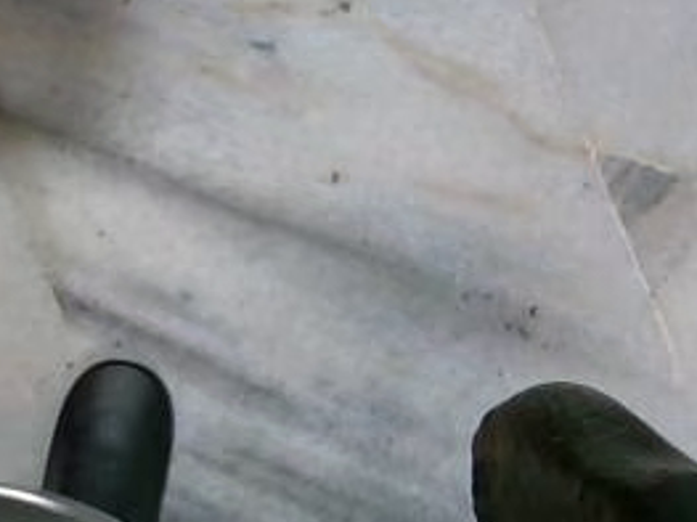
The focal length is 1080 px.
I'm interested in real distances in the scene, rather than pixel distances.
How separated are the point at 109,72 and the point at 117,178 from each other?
60 mm

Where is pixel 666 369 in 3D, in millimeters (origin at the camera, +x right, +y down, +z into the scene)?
(179, 64, 657)

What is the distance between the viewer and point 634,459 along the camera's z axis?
0.272ft

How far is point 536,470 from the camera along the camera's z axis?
0.299ft

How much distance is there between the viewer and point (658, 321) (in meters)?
0.658

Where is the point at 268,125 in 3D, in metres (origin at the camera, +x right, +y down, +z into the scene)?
(-0.047, -0.077, 0.630)

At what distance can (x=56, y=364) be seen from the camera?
60.4 cm

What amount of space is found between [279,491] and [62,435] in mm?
129

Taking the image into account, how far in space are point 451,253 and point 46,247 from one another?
0.233 metres

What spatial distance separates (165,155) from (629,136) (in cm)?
26.5

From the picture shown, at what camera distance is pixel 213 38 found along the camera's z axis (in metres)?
0.626

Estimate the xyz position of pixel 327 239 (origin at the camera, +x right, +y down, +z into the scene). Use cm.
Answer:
(-1.4, -1.2, 63.2)

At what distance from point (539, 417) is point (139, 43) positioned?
1.832 feet

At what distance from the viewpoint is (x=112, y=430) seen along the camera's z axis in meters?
0.587

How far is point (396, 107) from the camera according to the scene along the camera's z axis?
0.642 meters

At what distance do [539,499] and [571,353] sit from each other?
1.873 ft

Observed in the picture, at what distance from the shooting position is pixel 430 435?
24.87 inches

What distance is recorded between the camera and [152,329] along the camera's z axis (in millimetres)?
613
